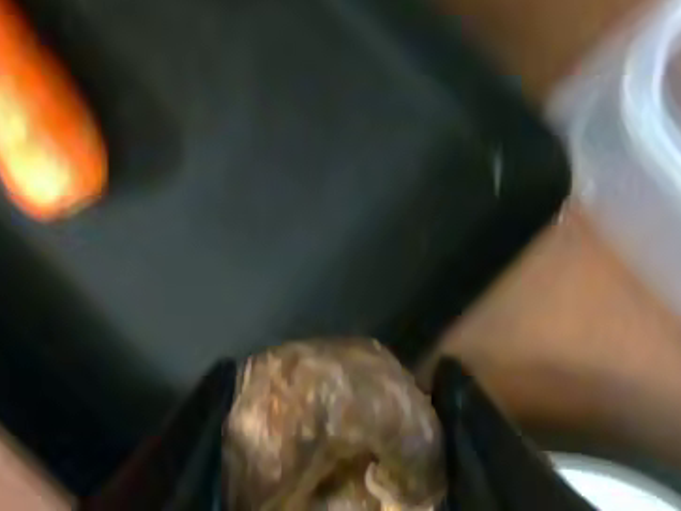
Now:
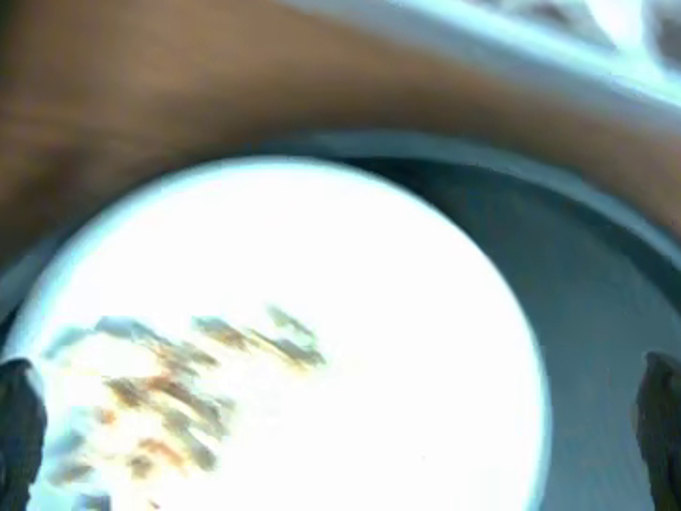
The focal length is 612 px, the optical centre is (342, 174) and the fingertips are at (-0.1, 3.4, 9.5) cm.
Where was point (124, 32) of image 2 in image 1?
[547, 290]
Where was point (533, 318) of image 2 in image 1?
out of view
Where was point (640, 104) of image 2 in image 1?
out of view
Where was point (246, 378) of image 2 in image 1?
out of view
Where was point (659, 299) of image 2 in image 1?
out of view
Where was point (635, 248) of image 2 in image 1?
out of view
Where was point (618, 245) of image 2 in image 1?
out of view
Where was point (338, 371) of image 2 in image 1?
out of view
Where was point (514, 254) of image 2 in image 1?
out of view
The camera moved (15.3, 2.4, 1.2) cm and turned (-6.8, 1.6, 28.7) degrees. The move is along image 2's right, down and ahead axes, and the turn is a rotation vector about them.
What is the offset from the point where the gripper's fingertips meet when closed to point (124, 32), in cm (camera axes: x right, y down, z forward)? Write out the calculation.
In image 1: (547, 290)
Lens distortion: small
With the camera's turn undone = (547, 290) rotated by (6.8, -1.6, -28.7) degrees = (540, 112)
Shift in x = 540 - 124 = 416 px
Pixels from centre = 540 - 342 = 198 px
Depth = (focal length × move right - pixels from centre × move ahead) / shift = (612 × 15.3 - 198 × 1.2) / 416 = (9363.6 - 237.6) / 416 = 9126 / 416 = 21.9 cm
Right of the camera = (x - centre x) × depth / focal length = (124 - 342) × 21.9 / 612 = -7.8 cm
Down from the camera = (y - centre y) × depth / focal length = (32 - 174) × 21.9 / 612 = -5.1 cm
Offset = (right, down, depth) - fingertips = (-7.8, -5.1, 21.9) - (-0.1, 3.4, 9.5) = (-7.7, -8.5, 12.4) cm
Is that point where the fingertips would close? no
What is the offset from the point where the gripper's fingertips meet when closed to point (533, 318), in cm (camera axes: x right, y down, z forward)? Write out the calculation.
In image 1: out of view, so can't triangulate
Depth ≈ 23.4 cm
Right of the camera = (x - centre x) × depth / focal length = (533 - 342) × 23.4 / 612 = 7.3 cm
Down from the camera = (y - centre y) × depth / focal length = (318 - 174) × 23.4 / 612 = 5.5 cm
Offset = (right, down, depth) - fingertips = (7.3, 5.5, 23.4) - (-0.1, 3.4, 9.5) = (7.4, 2.1, 13.9) cm
Is that point where the fingertips would close? no
